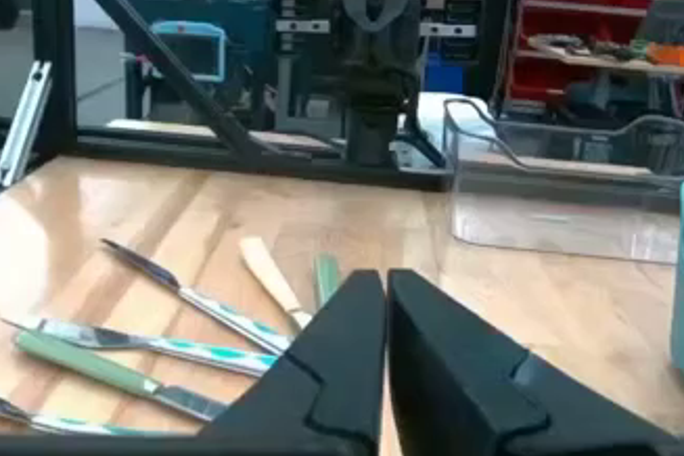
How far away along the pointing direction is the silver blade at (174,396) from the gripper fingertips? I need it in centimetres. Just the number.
20.5
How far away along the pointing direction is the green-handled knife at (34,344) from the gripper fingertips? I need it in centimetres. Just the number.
24.1
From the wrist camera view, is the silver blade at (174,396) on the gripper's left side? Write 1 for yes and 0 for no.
1
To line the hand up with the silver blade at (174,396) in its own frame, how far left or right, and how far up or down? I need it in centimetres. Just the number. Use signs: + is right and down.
(-8.7, 18.3)
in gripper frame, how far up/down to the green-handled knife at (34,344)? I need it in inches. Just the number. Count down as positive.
6.9
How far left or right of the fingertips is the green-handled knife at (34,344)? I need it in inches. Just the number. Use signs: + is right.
-6.9
